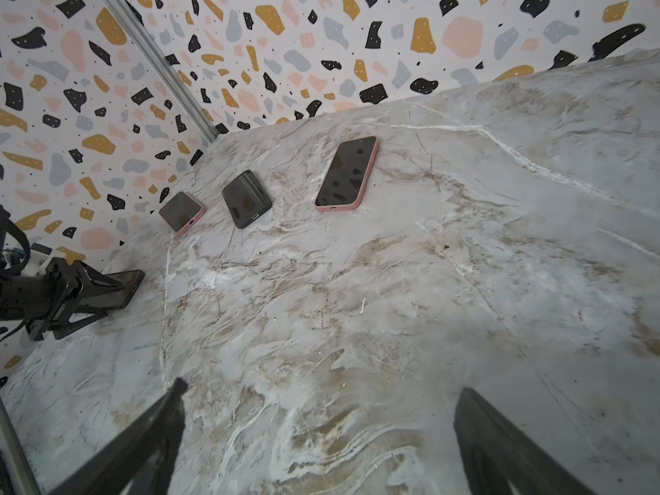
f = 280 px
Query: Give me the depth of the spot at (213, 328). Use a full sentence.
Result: The camera sees the spot at (213, 328) at a depth of 14.4 in.
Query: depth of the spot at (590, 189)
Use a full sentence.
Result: Looking through the camera, the spot at (590, 189) is about 11.0 in away.
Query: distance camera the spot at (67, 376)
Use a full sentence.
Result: Measured from the camera, the spot at (67, 376) is 16.9 in away.
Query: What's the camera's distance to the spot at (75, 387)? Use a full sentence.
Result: The z-distance from the camera to the spot at (75, 387) is 16.0 in.
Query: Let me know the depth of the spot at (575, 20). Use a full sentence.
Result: The depth of the spot at (575, 20) is 15.1 in.
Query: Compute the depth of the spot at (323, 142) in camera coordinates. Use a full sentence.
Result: From where the picture was taken, the spot at (323, 142) is about 21.3 in away.
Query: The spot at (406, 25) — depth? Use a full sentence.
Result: The spot at (406, 25) is at a depth of 18.2 in.
